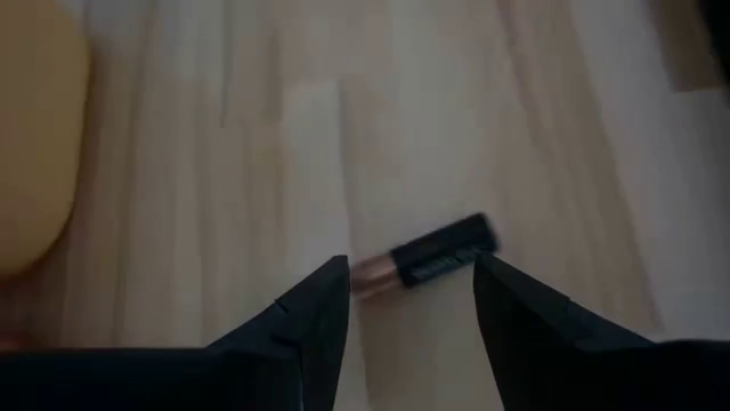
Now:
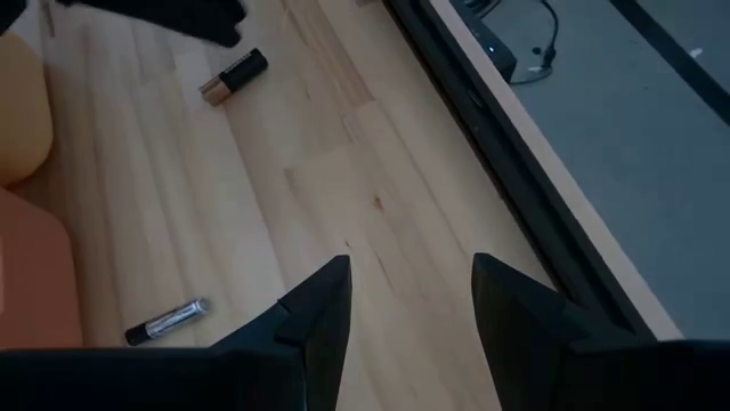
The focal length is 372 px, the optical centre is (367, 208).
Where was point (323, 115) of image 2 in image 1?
hidden
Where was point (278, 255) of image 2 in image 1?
out of view
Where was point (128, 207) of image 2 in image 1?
hidden
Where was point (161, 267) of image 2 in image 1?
out of view
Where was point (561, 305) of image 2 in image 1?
on the gripper
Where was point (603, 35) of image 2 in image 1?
out of view
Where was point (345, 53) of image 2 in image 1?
[604, 180]
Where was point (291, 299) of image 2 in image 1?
on the gripper
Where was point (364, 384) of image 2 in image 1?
out of view
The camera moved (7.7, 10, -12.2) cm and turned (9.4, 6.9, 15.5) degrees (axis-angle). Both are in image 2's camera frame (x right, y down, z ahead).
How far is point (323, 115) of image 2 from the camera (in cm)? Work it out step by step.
In image 1: hidden, so can't triangulate
Depth by eye ≈ 24.0 cm
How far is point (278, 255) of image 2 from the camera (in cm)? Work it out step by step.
In image 1: out of view, so can't triangulate
Depth by eye ≈ 21.1 cm
